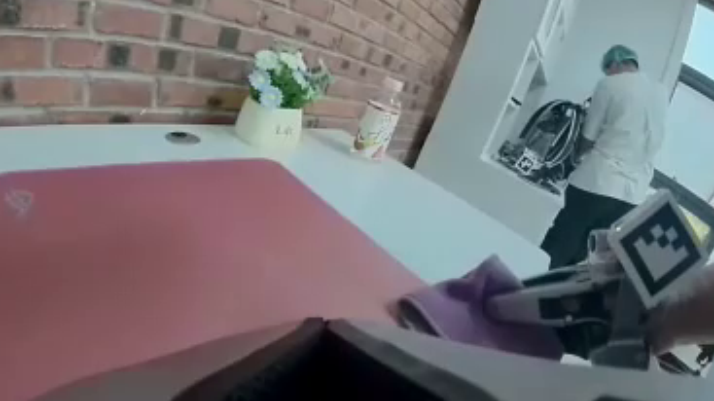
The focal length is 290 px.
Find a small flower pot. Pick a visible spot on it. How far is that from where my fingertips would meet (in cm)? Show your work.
Where the fingertips would meet: at (344, 315), depth ~ 11.0 cm
Small flower pot: at (263, 127), depth ~ 51.1 cm
Forward = object depth - fingertip depth = 51.1 - 11.0 = 40.1 cm
Right of the fingertips ~ -11.7 cm
Down from the fingertips ~ -14.8 cm
Total distance = sqrt(forward**2 + right**2 + down**2) = sqrt(40.1**2 + (-11.7)**2 + (-14.8)**2) = 44.3 cm
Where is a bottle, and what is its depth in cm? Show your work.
Pixel: (376, 127)
Edges: (366, 156), (392, 78)
Size in the image = sqrt((392 - 366)**2 + (156 - 78)**2) = 82 px
Real size ~ 17.1 cm
Depth = focal length * real size / size in the image = 290 * 17.1 / 82 = 60.5 cm
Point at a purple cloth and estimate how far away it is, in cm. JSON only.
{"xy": [450, 310], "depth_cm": 25.6}
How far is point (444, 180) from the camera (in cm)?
120.7
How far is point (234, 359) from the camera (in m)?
0.077
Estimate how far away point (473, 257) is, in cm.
38.9
